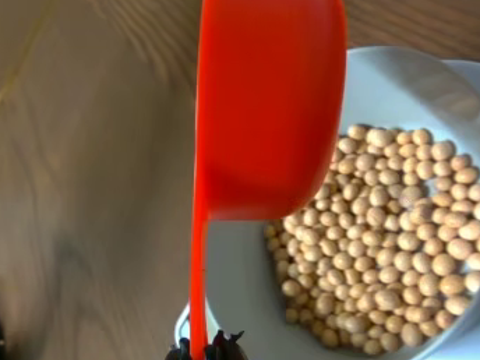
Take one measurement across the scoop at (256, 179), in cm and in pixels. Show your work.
Physical size ≈ 2.8 cm
Edges: (196, 177), (322, 182)
Apparent size = sqrt((322 - 196)^2 + (182 - 177)^2) = 126 px
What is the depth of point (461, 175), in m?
0.163
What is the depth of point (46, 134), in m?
0.636
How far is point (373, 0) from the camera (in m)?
0.271
